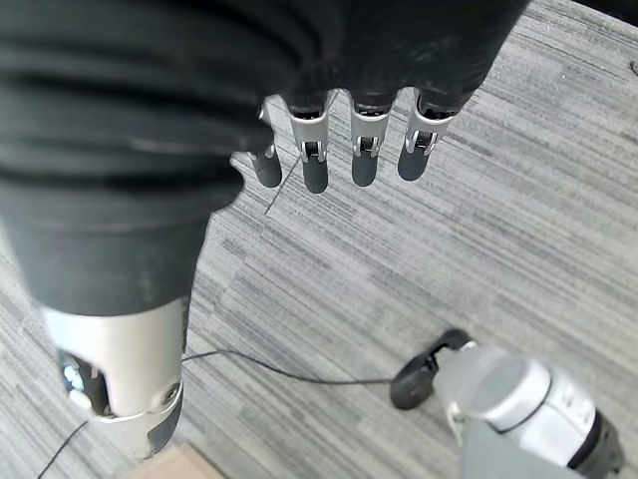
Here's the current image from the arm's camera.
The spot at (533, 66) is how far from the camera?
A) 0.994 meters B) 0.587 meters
B)
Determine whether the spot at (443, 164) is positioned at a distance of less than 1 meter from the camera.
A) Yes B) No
A)
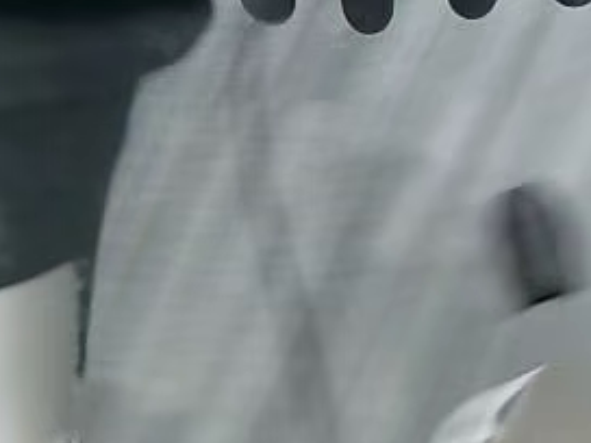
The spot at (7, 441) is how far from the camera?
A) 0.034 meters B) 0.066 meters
B)
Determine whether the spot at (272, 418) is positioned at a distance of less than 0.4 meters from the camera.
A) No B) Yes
A)
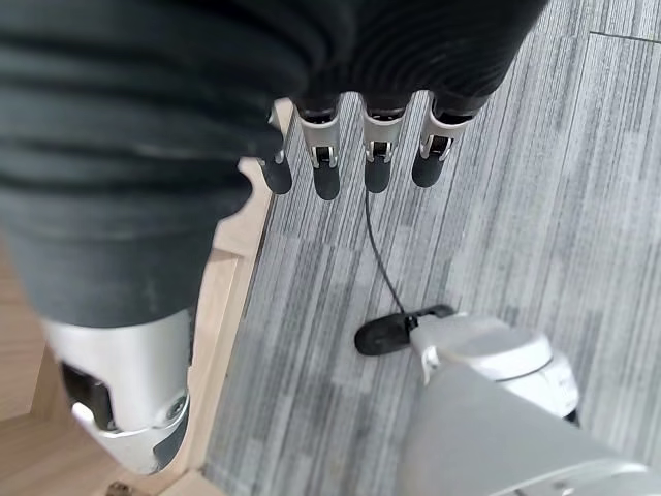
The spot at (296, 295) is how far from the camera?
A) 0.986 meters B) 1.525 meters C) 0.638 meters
C)
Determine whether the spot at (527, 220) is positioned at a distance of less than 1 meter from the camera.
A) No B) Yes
B)
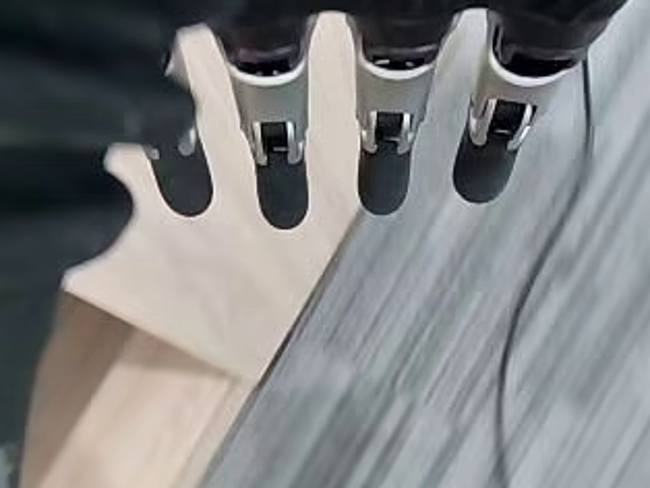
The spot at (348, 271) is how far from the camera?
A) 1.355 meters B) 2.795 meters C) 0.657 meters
C)
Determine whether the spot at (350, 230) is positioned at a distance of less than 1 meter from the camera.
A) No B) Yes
B)
